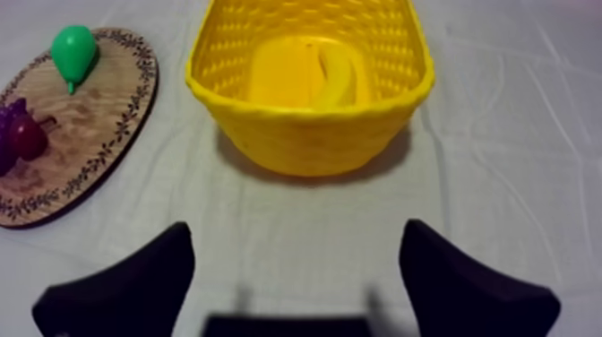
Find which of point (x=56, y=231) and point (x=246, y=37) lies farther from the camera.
point (x=246, y=37)

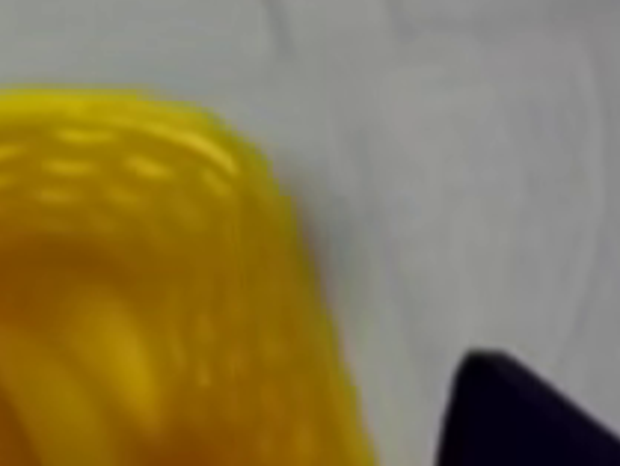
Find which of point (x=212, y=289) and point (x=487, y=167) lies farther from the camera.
point (x=487, y=167)

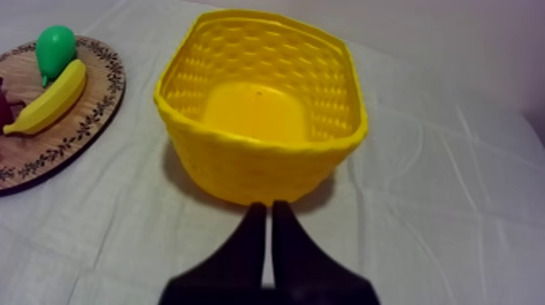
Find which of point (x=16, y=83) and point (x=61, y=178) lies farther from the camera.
point (x=16, y=83)

